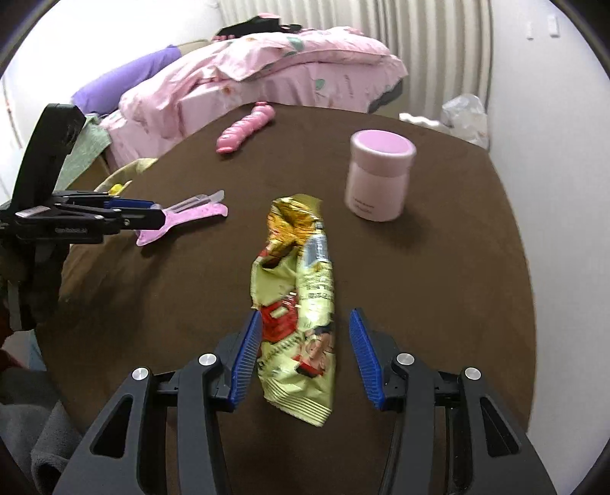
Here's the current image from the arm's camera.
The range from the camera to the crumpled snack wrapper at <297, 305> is 13.1 centimeters.
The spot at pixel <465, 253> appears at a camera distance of 17.1 centimeters.
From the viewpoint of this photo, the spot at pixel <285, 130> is 32.7 centimeters away.
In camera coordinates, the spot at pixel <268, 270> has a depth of 14.5 centimeters.
